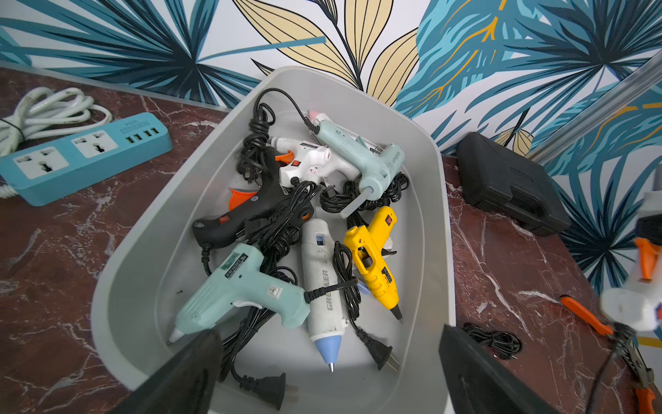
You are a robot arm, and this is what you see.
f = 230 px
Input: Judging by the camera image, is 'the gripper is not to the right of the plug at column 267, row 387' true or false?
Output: false
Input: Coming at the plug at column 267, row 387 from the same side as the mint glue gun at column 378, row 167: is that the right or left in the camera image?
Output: right
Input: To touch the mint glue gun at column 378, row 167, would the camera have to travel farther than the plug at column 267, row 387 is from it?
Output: yes
